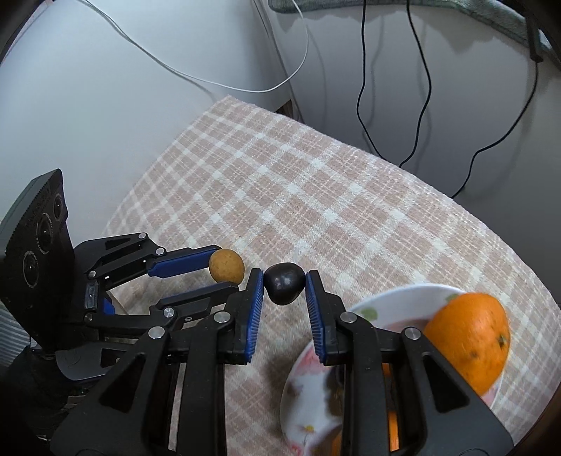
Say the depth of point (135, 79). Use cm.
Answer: roughly 22.4 cm
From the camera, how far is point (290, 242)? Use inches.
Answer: roughly 7.8 in
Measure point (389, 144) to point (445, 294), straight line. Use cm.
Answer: roughly 36.3 cm
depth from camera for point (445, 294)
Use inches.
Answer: roughly 4.4 in
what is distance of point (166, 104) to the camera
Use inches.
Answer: roughly 11.5 in
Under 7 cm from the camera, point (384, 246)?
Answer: no
